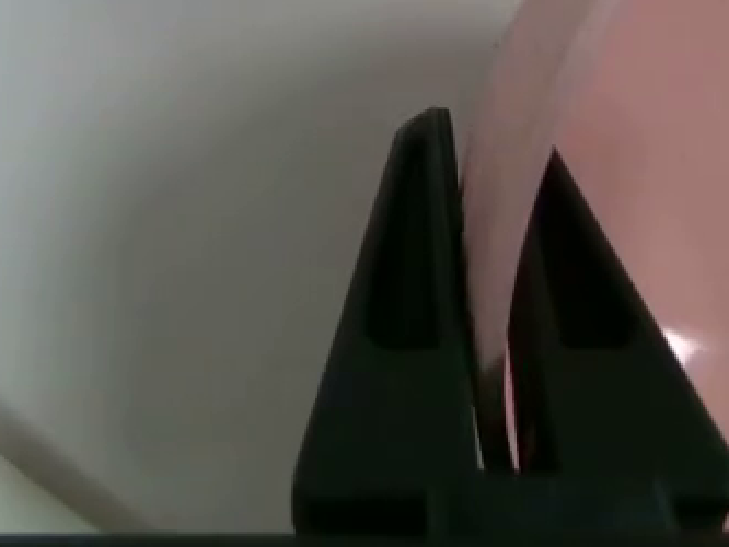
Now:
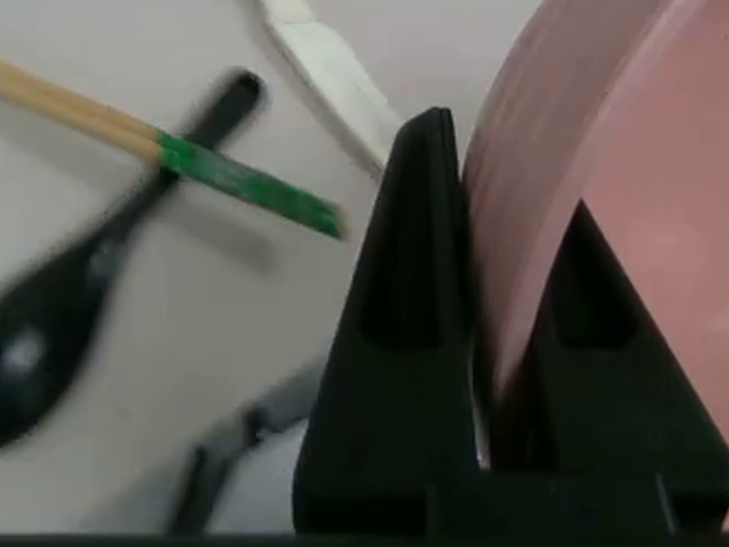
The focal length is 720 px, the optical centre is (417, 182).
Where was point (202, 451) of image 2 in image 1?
out of view
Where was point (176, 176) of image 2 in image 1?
out of view
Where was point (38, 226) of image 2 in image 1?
out of view
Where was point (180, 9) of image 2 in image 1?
out of view
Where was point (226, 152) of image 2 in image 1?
out of view
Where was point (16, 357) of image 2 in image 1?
out of view
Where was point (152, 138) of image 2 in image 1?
out of view
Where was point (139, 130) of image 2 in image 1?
out of view
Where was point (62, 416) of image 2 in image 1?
out of view
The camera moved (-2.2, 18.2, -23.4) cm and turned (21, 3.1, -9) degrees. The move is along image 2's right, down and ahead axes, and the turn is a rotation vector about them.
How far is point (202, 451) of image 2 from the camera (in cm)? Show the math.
In image 1: out of view, so can't triangulate
Estimated depth: about 24.1 cm
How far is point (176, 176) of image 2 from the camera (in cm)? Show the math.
In image 1: out of view, so can't triangulate
Estimated depth: about 26.4 cm
